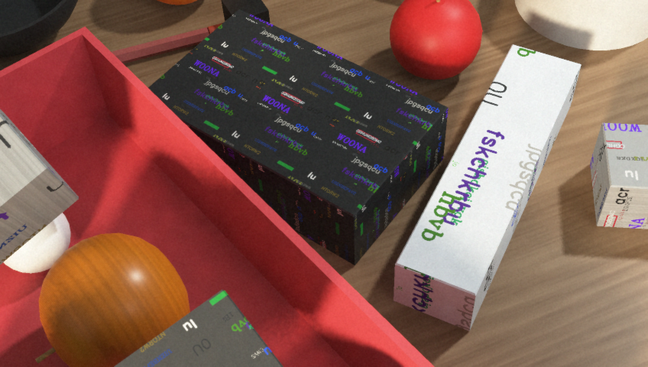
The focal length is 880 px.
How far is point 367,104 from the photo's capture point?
20.76 inches

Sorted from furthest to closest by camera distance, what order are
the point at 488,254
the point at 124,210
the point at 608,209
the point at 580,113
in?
1. the point at 580,113
2. the point at 124,210
3. the point at 608,209
4. the point at 488,254

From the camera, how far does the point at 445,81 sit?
605 mm

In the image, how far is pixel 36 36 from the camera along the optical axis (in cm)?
60.5

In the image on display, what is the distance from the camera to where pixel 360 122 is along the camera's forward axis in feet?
1.70

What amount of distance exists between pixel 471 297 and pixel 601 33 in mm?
248

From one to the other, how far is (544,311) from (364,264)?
104 mm

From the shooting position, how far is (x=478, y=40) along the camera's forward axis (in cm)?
58.0

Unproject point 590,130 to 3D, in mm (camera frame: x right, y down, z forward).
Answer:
(173, -34, 572)

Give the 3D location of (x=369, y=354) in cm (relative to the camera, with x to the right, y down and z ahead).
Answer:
(2.2, 8.4, 43.5)

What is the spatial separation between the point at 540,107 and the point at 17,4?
399mm

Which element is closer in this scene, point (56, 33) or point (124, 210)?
point (124, 210)

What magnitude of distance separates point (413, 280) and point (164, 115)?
0.541 feet

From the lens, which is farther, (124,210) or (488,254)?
(124,210)

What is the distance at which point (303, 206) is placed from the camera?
19.83 inches

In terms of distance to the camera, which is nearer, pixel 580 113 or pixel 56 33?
pixel 580 113

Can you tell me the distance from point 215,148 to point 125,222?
73 mm

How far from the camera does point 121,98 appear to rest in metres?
0.55

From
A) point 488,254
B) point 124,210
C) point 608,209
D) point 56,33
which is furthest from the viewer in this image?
point 56,33

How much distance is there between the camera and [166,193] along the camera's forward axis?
55.0 centimetres

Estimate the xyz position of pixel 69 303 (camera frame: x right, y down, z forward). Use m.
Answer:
(-0.121, 0.057, 0.419)

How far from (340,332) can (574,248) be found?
0.16m

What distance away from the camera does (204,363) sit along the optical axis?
32.3 cm
